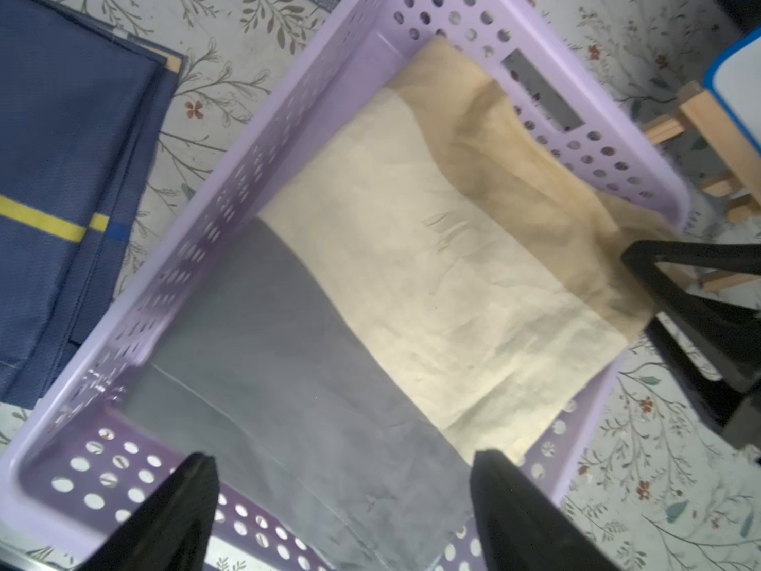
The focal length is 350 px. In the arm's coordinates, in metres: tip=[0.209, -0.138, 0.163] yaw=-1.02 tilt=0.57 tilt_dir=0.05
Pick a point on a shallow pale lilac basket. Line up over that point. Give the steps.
Shallow pale lilac basket: at (78, 441)
Where the gripper would land: (289, 379)
Error right in the image ≈ -0.103 m
Error up in the image ≈ -0.027 m
Image right, in the arm's axes = (cos(yaw), sin(yaw)) = (cos(-1.02), sin(-1.02)) = (0.523, -0.852)
Image up, in the arm's axes = (-sin(yaw), cos(yaw)) = (0.852, 0.523)
Move = error right × image right + error up × image up = -0.103 × (0.523, -0.852) + (-0.027) × (0.852, 0.523) = (-0.077, 0.074) m
New position = tip + move = (0.209, -0.138) + (-0.077, 0.074) = (0.132, -0.064) m
Distance to move = √((-0.077)² + 0.074²) = 0.107 m
Lined up before the move (within 0.02 m)? 0.107 ≥ 0.02, so no
